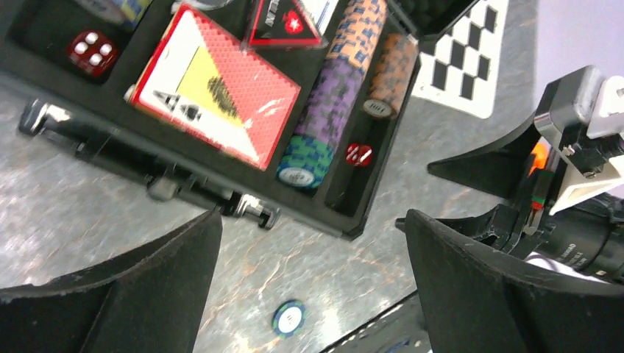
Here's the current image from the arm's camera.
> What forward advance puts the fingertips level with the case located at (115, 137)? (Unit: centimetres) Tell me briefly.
4.6 cm.
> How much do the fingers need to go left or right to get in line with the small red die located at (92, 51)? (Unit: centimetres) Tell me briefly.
About 11.6 cm to the left.
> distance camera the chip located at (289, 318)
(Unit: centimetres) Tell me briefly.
It's 33.3 cm away.
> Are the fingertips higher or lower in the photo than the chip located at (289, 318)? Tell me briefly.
In the photo, the fingertips appear higher than the chip located at (289, 318).
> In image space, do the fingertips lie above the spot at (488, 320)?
Yes.
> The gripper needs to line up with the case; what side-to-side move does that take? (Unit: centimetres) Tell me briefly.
Roughly 10.7 cm to the left for the case.
